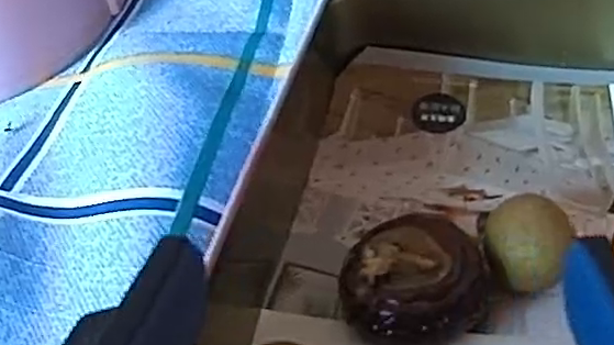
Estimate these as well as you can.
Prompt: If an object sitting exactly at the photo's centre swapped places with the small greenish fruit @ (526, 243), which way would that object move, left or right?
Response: right

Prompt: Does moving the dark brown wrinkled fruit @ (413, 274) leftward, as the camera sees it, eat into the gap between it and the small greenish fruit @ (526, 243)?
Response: no

